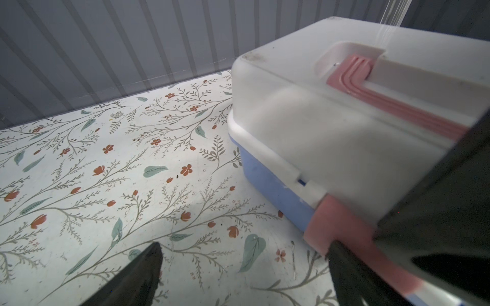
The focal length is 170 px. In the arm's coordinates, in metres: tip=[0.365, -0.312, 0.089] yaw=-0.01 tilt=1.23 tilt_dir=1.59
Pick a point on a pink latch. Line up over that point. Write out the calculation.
Pink latch: at (347, 78)
Spot straight below the gripper: (250, 280)
Gap right in the picture ≈ 0.067 m
Gap up in the picture ≈ 0.075 m
Picture right, in the arm's axes = (cos(yaw), sin(yaw)) = (cos(-0.01), sin(-0.01)) = (1.000, -0.010)
Picture up, in the arm's axes = (-sin(yaw), cos(yaw)) = (0.010, 1.000)
Move = gap right × picture right + gap up × picture up = 0.067 × (1.000, -0.010) + 0.075 × (0.010, 1.000) = (0.068, 0.074) m
Goal = tip + move = (0.365, -0.312) + (0.068, 0.074) = (0.433, -0.238) m
Length of the move = √(0.068² + 0.074²) = 0.100 m
Lined up before moving (within 0.02 m)? 0.100 ≥ 0.02, so no
